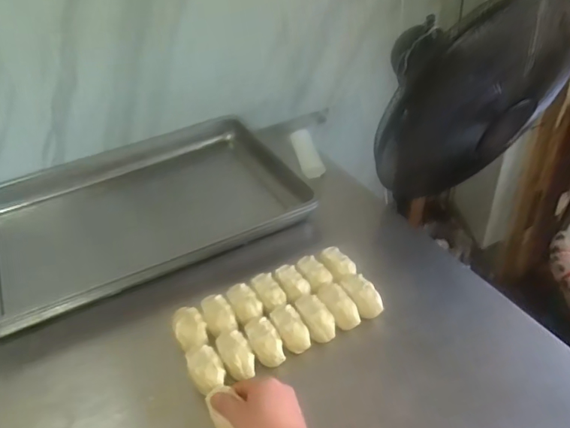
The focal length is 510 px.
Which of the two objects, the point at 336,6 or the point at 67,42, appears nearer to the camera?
the point at 67,42

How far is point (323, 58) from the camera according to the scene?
3.917ft

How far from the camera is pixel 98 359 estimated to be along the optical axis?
747 millimetres

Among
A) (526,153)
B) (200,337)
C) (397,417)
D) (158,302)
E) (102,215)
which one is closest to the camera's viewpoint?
(397,417)

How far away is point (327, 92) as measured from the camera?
1.239 meters

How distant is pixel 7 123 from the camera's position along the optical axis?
3.114 ft

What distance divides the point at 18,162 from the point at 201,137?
1.249ft

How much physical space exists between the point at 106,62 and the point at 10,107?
195 millimetres

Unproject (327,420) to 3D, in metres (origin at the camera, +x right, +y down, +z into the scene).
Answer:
(0.053, 0.260, 0.643)

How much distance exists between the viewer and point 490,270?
1551 mm

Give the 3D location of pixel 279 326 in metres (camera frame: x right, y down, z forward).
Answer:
(-0.007, 0.156, 0.710)

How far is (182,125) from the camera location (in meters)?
1.120

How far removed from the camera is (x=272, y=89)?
1.171 meters

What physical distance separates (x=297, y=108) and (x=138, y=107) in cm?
37.7

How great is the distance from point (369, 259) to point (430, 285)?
119 millimetres

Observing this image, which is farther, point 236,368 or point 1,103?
point 1,103

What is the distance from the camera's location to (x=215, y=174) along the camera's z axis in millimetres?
1209

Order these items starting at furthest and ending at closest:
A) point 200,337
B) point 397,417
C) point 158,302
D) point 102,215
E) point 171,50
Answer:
point 102,215 → point 171,50 → point 158,302 → point 200,337 → point 397,417

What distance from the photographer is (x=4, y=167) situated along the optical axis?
100.3 centimetres

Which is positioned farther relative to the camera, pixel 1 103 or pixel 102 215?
pixel 102 215

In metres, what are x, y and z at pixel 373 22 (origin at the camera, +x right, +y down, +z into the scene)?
(0.207, -0.447, 1.187)

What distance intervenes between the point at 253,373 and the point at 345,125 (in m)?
0.791

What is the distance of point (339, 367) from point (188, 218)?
24.90 inches
